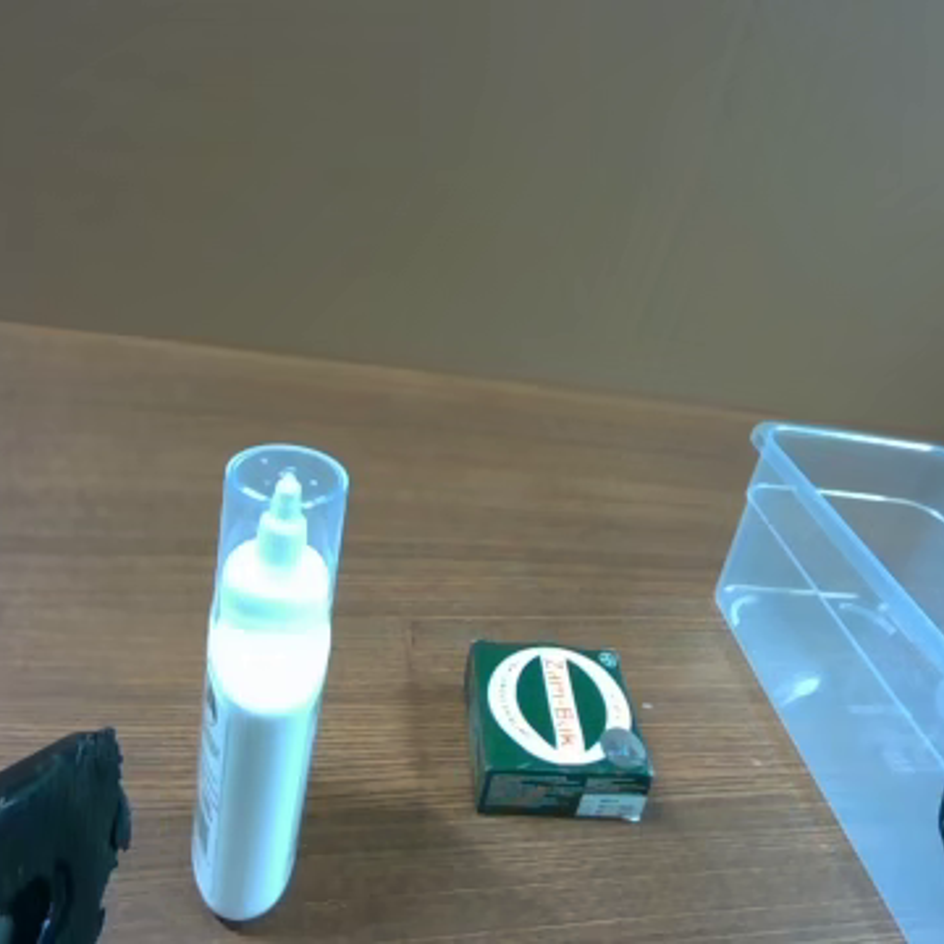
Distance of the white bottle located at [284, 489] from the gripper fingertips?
5.0 inches

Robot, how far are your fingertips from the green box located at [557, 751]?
8.6 inches

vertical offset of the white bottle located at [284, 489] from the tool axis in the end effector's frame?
down 0.8 inches

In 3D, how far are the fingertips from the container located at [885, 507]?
15.8 inches

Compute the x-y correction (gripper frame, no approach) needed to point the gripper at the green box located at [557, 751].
right 0.3 inches, down 5.9 inches

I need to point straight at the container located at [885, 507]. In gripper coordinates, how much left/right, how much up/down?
right 7.2 inches, down 5.6 inches

